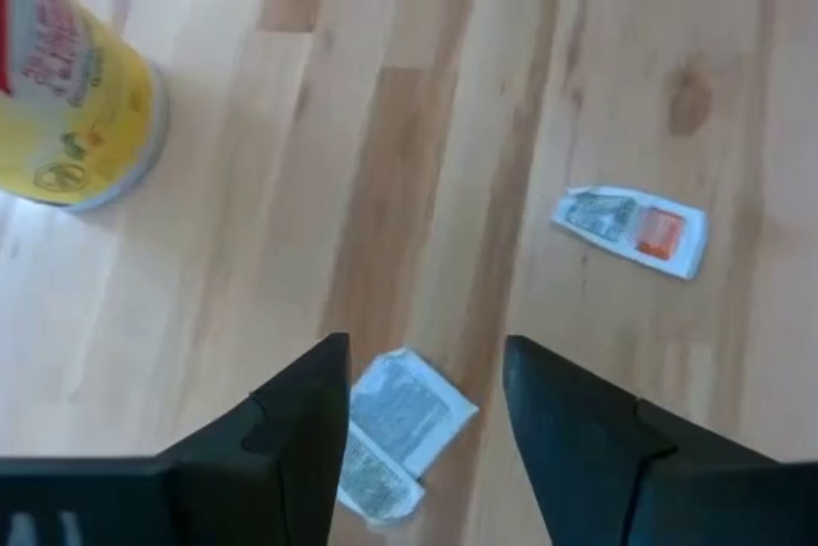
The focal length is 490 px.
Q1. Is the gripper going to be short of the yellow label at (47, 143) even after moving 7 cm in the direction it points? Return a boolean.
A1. true

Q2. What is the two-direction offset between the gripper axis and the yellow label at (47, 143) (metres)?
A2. Shift 0.174 m to the left and 0.036 m up.

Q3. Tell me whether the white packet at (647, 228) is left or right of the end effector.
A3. Right for the white packet at (647, 228).

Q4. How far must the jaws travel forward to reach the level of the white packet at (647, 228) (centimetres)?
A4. Approx. 11.7 cm.

